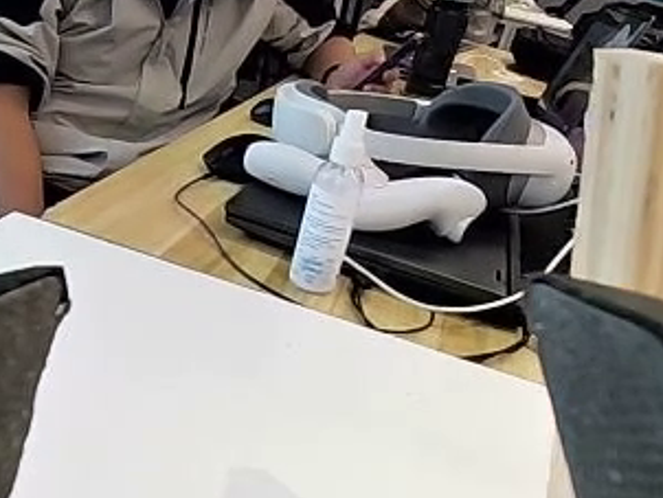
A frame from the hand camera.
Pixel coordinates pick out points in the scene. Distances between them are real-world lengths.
[INFO] the point at (214,55)–the point at (308,112) distance: 43.1 cm
[INFO] the point at (330,297) depth: 51.5 cm
[INFO] viewer distance to the point at (394,205): 55.5 cm
[INFO] the point at (214,55) or the point at (308,112) in front: the point at (308,112)
[INFO] the point at (246,42) depth value: 100.6 cm
[INFO] the point at (306,97) z-depth: 63.1 cm
[INFO] point-to-point distance the point at (330,297)–the point at (394,205): 9.9 cm
[INFO] the point at (631,468) → the point at (306,97) length: 58.7 cm
